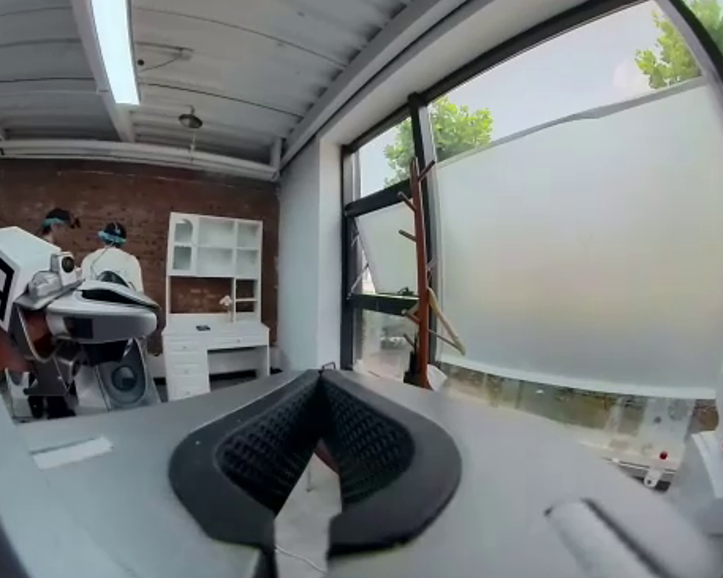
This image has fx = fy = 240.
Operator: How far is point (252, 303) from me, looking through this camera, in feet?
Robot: roughly 8.8 ft
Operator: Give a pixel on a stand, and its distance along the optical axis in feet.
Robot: (418, 265), 2.8 ft
